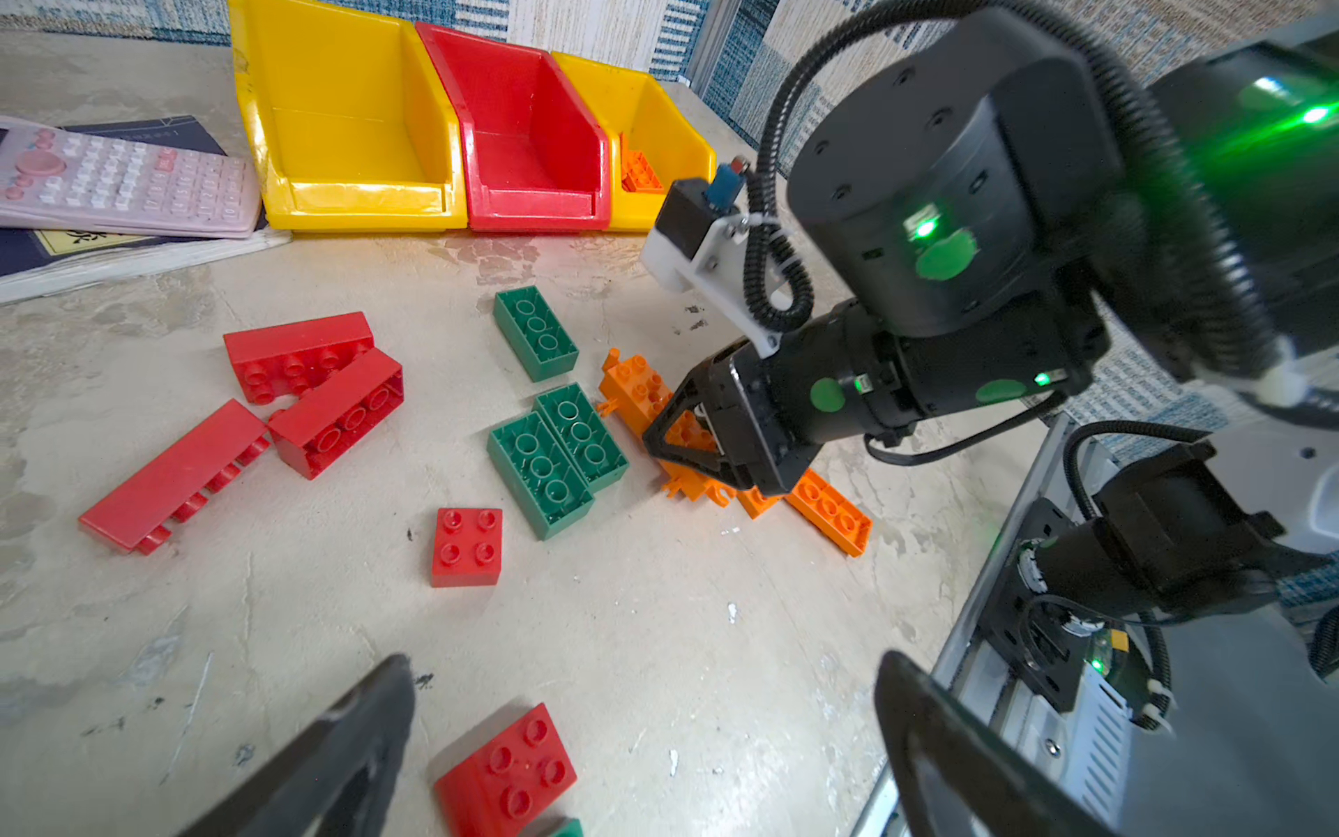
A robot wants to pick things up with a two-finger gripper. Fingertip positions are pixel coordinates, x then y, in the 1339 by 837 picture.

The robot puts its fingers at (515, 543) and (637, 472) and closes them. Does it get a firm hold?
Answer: Yes

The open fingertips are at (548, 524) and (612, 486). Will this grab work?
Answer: No

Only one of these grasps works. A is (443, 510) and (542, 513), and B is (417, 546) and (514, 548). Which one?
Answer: B

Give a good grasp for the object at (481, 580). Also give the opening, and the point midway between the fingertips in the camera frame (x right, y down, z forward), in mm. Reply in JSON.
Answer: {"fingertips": [[409, 555], [519, 550]], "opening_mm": 53, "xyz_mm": [-91, 72, 243]}

